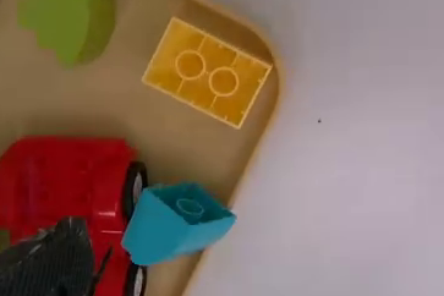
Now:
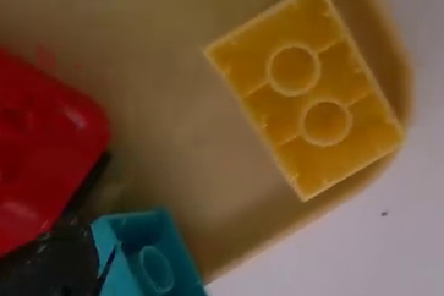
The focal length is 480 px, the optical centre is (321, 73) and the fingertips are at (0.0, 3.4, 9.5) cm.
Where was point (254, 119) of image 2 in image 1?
[188, 101]
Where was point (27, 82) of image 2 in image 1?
[79, 146]
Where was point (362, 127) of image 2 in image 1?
[244, 73]
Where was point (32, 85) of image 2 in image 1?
[82, 146]
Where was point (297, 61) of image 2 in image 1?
[191, 59]
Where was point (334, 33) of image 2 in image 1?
[199, 35]
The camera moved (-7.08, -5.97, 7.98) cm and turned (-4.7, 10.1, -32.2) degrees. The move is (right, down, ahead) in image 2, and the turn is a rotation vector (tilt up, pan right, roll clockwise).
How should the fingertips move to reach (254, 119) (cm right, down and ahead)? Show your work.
Same point in image 1: (188, 101)
Lens distortion: small
Corrected for the turn = (188, 101) rotated by (4.7, -10.1, 32.2) degrees = (112, -41)
Disparity in y = -41 - 119 = -160 px
Pixels from centre = -41 - 73 = -114 px
Depth = (focal length · move down - pixels from centre · move ahead) / disparity = (480 · (-5.97) - (-114) · 7.98) / (-160) = (-2865.6 - (-909.72)) / (-160) = -1955.88 / (-160) = 12.2 cm
Right of the camera = (x - centre x) · depth / focal length = (254 - 321) · 12.2 / 480 = -1.7 cm
Down from the camera = (y - centre y) · depth / focal length = (119 - 73) · 12.2 / 480 = 1.2 cm
Offset = (right, down, depth) - fingertips = (-1.7, 1.2, 12.2) - (0.0, 3.4, 9.5) = (-1.7, -2.2, 2.7) cm
Between the fingers? no
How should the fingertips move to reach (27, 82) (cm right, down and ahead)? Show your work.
Same point in image 1: (79, 146)
Lens distortion: small
Corrected for the turn = (79, 146) rotated by (4.7, -10.1, 32.2) degrees = (-26, -67)
Disparity in y = -67 - 82 = -149 px
Pixels from centre = -67 - 73 = -140 px
Depth = (focal length · move down - pixels from centre · move ahead) / disparity = (480 · (-5.97) - (-140) · 7.98) / (-149) = (-2865.6 - (-1117.2)) / (-149) = -1748.4 / (-149) = 11.7 cm
Right of the camera = (x - centre x) · depth / focal length = (27 - 321) · 11.7 / 480 = -7.2 cm
Down from the camera = (y - centre y) · depth / focal length = (82 - 73) · 11.7 / 480 = 0.2 cm
Offset = (right, down, depth) - fingertips = (-7.2, 0.2, 11.7) - (0.0, 3.4, 9.5) = (-7.2, -3.2, 2.2) cm
Between the fingers? no
